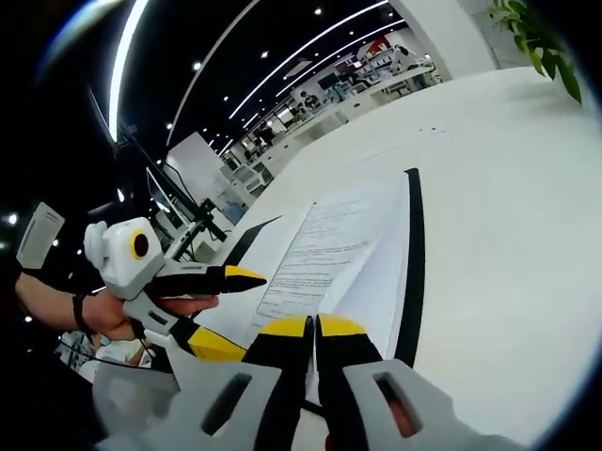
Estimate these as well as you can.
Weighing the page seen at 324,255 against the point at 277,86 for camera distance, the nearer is the page seen at 324,255.
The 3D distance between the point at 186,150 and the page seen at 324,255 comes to 5.0 metres.
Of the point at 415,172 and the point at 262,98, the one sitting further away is the point at 262,98.
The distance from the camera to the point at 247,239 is 0.5 metres.
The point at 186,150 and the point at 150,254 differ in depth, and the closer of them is the point at 150,254.
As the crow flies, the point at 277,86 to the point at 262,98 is 0.6 metres.
